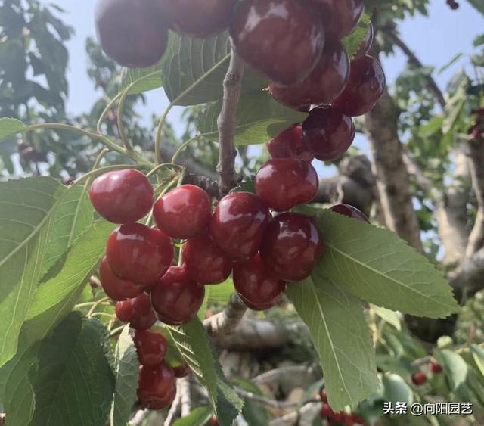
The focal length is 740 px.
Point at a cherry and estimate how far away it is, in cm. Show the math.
Pixel: (318, 80)
Edges: (285, 104), (349, 57)
Span in pixels = √((349 - 285)² + (104 - 57)²) = 79 px
Actual span ≈ 2.5 cm
Distance from the camera = focal length · actual span / span in pixels = 740 · 2.5 / 79 = 23.4 cm
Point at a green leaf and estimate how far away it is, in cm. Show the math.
Pixel: (338, 338)
Edges: (314, 270), (361, 400)
Span in pixels = √((361 - 314)² + (400 - 270)²) = 138 px
Actual span ≈ 5.3 cm
Distance from the camera = focal length · actual span / span in pixels = 740 · 5.3 / 138 = 28.4 cm
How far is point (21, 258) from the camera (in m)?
0.285
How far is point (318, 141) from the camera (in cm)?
28.4
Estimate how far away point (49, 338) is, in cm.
31.8
